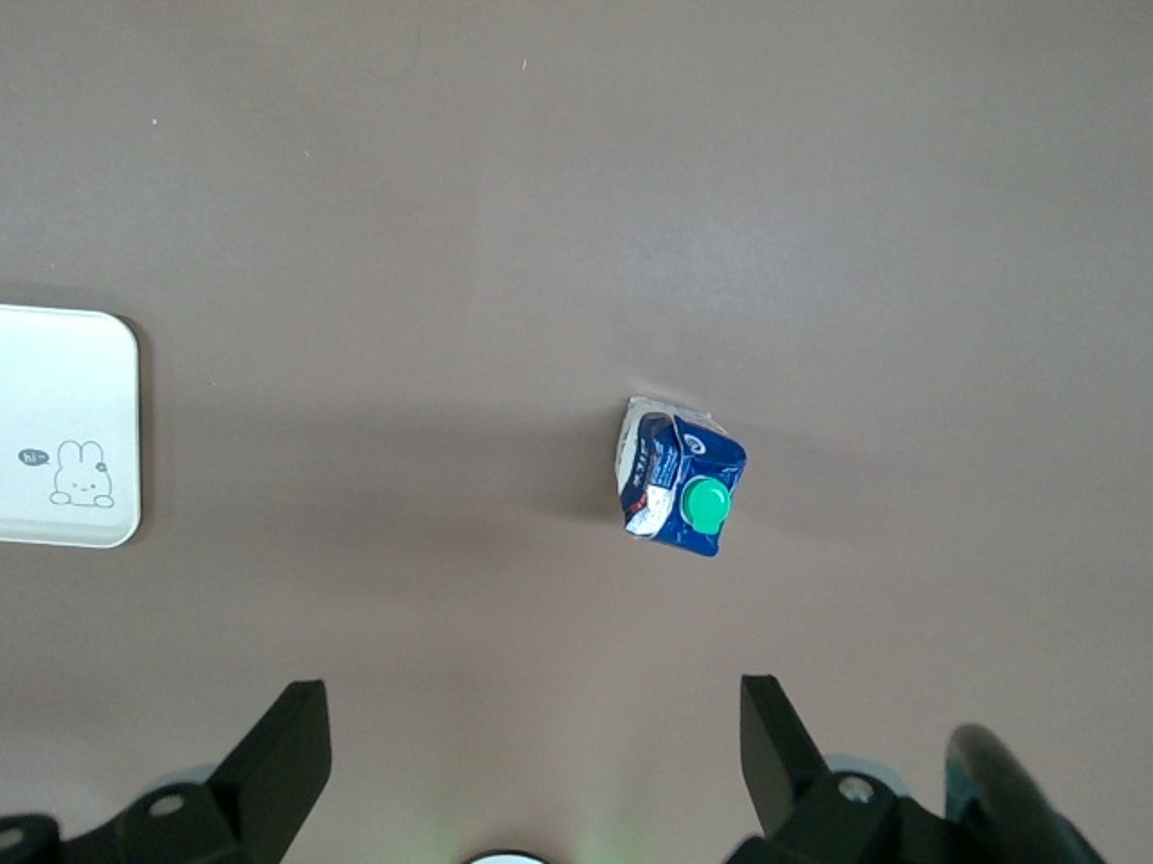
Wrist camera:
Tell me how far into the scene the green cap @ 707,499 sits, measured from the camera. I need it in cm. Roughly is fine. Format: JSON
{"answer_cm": 45}
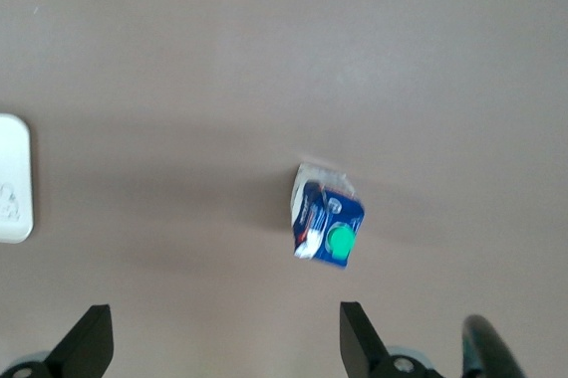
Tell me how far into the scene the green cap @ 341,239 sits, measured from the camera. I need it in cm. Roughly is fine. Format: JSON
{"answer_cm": 44}
